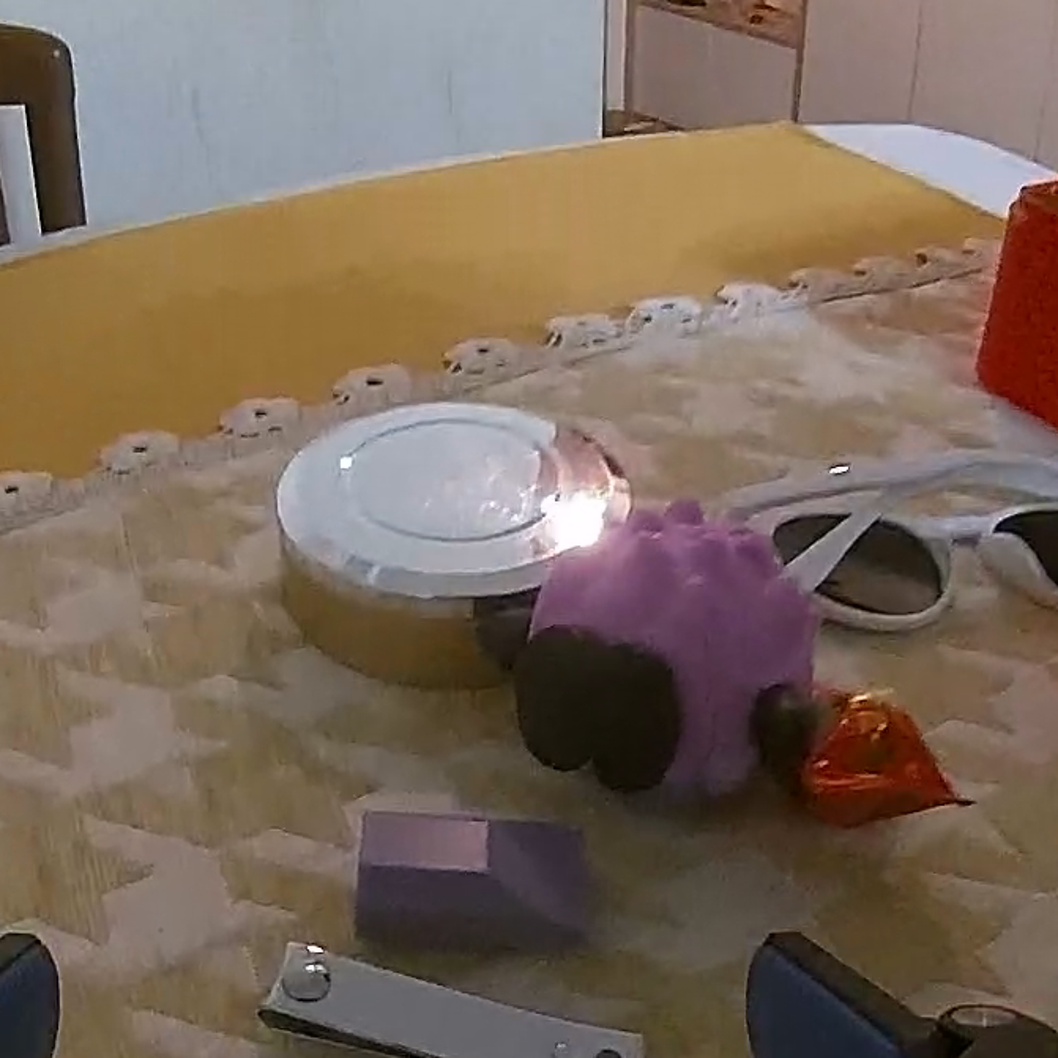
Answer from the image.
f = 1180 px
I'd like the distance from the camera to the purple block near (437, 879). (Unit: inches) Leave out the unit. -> 7.1
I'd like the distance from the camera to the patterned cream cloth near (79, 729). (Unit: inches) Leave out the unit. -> 9.0
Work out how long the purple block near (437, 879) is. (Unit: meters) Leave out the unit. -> 0.038
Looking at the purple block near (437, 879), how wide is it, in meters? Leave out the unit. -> 0.022
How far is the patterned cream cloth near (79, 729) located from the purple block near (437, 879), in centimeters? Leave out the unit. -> 8.7
